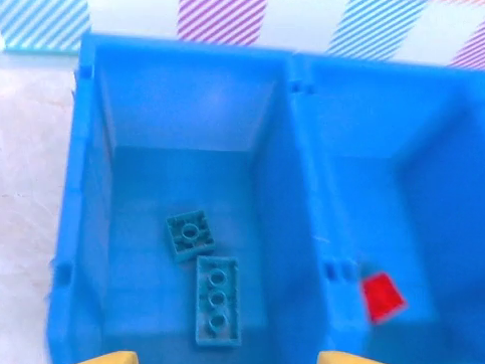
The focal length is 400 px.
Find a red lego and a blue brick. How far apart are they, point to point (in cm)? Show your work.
Red lego: at (384, 298), depth ≈ 31.6 cm
Blue brick: at (216, 305), depth ≈ 29.4 cm
Gap across the image ≈ 13.4 cm
Depth gap = 31.6 - 29.4 = 2.2 cm
Distance = √(gap across the image² + depth gap²) = √(13.4² + 2.2²) = 13.6 cm
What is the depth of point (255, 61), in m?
0.282
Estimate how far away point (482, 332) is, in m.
0.292
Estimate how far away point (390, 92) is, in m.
0.317
